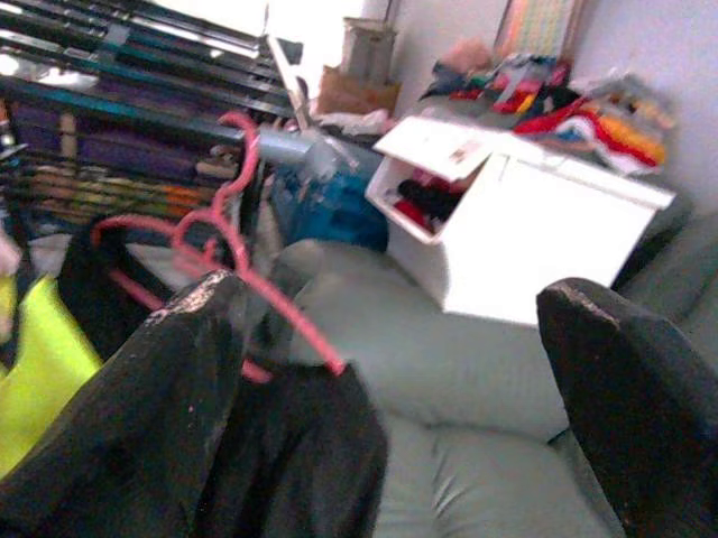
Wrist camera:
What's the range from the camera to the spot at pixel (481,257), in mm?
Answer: 768 millimeters
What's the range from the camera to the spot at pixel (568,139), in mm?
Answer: 810 millimeters
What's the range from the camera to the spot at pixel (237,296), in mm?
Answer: 92 millimeters
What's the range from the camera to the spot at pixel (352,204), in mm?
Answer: 1023 millimeters
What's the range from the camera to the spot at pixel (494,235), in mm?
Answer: 755 millimeters
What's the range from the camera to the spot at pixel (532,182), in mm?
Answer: 728 millimeters
